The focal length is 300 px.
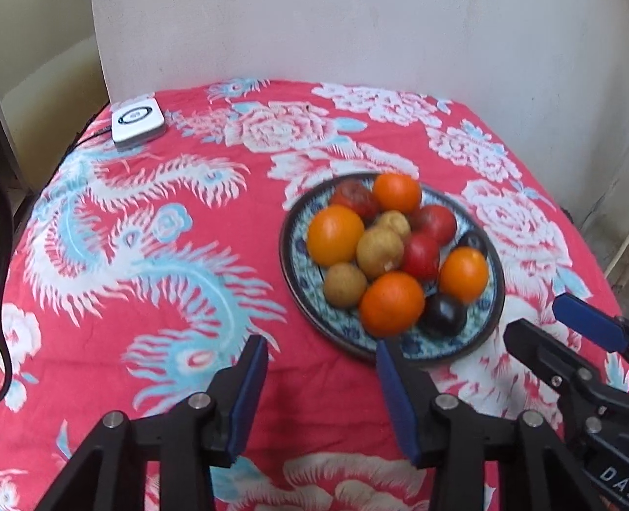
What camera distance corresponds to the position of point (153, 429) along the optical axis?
66 mm

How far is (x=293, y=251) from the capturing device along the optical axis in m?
0.175

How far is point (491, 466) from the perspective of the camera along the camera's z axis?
0.363ft

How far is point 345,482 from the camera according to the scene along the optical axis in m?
0.108

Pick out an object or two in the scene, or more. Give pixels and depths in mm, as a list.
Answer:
- blue patterned plate (297, 269): 169 mm

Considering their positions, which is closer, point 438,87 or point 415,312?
point 415,312

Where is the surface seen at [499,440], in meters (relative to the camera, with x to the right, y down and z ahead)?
(0.051, 0.051, 0.059)

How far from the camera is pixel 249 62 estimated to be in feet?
1.095

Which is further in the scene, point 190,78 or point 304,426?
point 190,78

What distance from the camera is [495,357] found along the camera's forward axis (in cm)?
15.3

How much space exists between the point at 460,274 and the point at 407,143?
0.193 m

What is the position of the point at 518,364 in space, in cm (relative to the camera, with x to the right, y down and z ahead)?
(12.9, 6.8, 14.9)

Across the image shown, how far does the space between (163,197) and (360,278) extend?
164mm

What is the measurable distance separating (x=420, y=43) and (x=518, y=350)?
0.420 meters

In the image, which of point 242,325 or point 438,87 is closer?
point 242,325

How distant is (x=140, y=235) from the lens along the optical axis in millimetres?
185

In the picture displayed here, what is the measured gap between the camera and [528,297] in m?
0.182

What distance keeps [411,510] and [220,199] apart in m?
0.231
